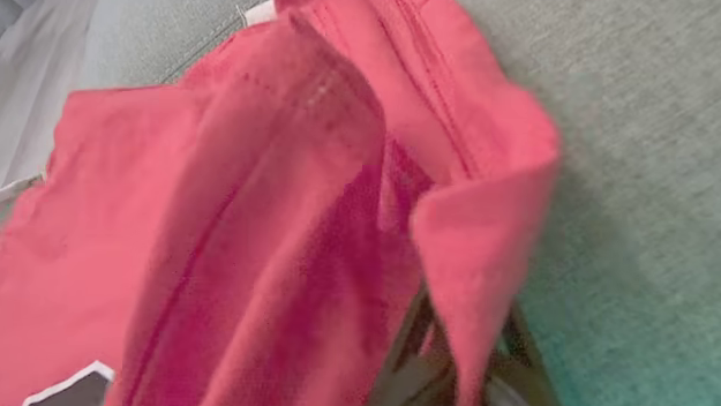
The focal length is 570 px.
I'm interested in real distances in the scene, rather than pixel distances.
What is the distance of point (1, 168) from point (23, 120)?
0.760 feet

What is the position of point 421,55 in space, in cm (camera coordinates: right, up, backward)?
(1.8, 4.2, -16.5)

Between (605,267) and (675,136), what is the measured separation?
30 mm

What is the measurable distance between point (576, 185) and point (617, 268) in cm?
2.1

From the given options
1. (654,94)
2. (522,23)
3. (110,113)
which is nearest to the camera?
(654,94)

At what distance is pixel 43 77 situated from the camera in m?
2.290

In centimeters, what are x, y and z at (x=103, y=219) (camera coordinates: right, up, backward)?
(-8.9, -0.6, -21.7)

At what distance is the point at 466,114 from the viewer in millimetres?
135

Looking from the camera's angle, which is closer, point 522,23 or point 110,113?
point 522,23

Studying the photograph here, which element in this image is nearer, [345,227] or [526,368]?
[526,368]

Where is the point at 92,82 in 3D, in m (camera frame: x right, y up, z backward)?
(-0.214, 0.097, -0.506)

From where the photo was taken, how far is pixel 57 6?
2929mm

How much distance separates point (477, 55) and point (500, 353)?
0.295ft

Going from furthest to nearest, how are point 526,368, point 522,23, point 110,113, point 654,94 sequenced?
1. point 110,113
2. point 522,23
3. point 654,94
4. point 526,368

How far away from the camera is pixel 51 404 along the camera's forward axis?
0.564 ft

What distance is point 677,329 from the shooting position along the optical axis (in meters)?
0.083

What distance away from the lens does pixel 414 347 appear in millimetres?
84

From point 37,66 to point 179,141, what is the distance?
2.606 m

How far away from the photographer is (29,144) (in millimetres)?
1918

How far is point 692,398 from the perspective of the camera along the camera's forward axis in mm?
77

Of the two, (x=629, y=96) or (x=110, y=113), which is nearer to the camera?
(x=629, y=96)

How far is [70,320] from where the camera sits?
193 millimetres

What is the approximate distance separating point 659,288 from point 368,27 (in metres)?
0.130
